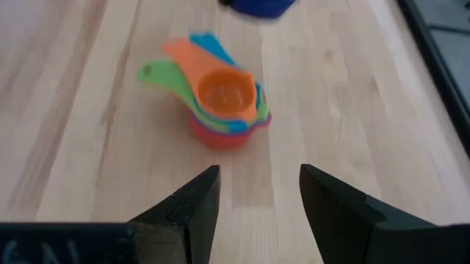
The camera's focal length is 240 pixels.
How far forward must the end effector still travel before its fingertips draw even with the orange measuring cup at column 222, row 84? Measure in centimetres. 15 centimetres.
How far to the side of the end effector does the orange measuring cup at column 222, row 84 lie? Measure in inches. Left 1 inch.
